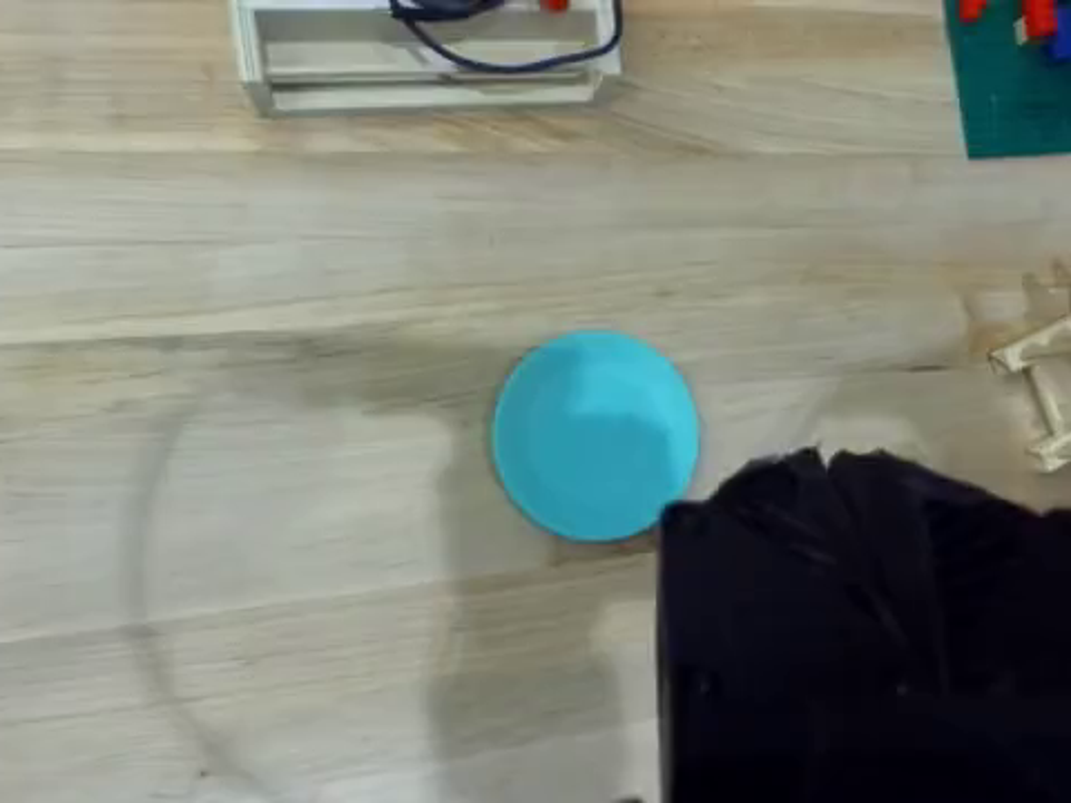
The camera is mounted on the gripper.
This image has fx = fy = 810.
The estimated width of the turquoise plate is 11.7 cm.
